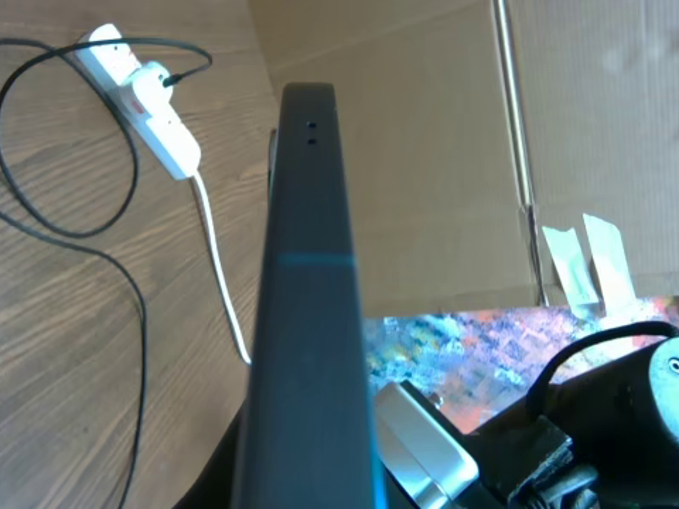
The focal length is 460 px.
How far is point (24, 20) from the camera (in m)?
0.458
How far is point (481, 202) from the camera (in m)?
0.899
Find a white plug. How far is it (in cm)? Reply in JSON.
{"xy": [129, 79], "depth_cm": 52.3}
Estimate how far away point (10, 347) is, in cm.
40.1
